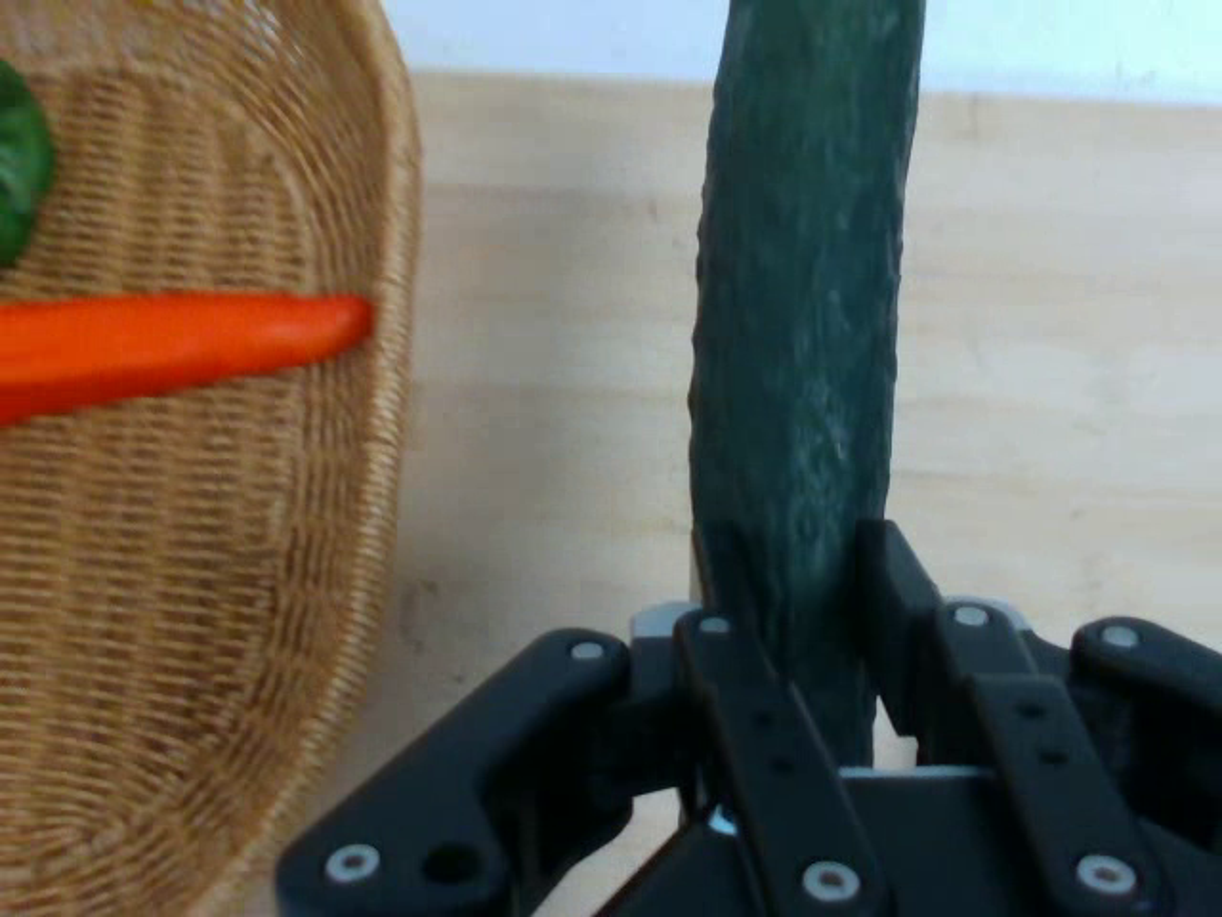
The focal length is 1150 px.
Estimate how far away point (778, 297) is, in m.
0.178
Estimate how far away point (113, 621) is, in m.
0.360
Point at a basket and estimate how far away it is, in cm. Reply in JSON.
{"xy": [210, 631], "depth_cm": 35.9}
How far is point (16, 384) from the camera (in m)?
0.350
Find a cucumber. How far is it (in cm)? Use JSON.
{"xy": [800, 344], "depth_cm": 17.8}
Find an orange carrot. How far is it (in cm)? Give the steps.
Location: (174, 348)
Endpoints: (172, 293), (191, 387)
Span in the image = √((191 - 172)² + (387 - 293)²) = 96 px
True span ≈ 3.0 cm
Depth = focal length × true span / span in the image = 1150 × 3.0 / 96 = 35.9 cm
